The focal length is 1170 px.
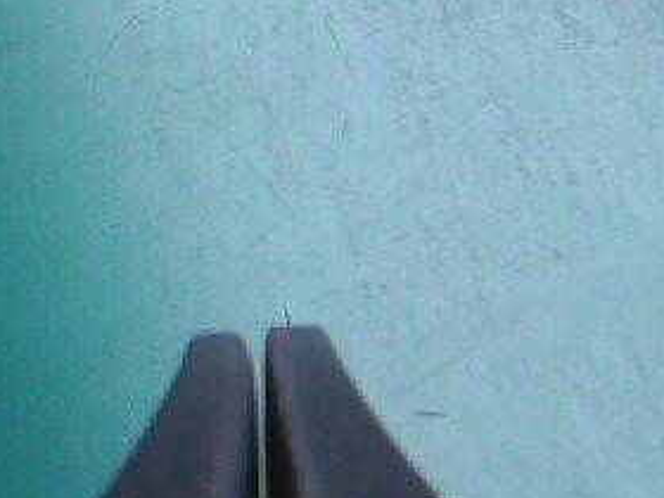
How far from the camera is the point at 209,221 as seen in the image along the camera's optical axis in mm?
384

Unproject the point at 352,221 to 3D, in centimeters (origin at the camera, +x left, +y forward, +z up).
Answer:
(-0.7, 38.5, 0.9)

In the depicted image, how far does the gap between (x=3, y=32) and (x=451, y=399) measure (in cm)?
19.9

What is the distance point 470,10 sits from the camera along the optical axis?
16.31 inches

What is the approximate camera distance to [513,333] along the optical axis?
1.227 ft

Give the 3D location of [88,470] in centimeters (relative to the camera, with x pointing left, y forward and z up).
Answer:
(7.2, 35.5, -6.6)

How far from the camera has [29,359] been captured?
366 mm

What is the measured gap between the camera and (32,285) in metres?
0.374

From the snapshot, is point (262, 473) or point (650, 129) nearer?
point (262, 473)

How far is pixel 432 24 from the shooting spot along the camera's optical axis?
0.412 m

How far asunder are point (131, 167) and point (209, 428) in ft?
0.988

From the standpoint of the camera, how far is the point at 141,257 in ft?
1.243

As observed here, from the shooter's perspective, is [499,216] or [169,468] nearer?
[169,468]

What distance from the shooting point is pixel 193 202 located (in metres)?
0.386

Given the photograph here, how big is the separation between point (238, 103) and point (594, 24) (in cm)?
12.8

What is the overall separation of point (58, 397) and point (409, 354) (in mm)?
109

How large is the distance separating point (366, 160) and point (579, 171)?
7.0 cm

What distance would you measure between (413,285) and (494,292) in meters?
0.025

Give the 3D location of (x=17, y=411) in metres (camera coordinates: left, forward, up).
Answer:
(0.096, 0.361, -0.049)

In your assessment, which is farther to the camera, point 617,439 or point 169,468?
point 617,439

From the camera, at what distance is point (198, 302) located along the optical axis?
37.4 cm
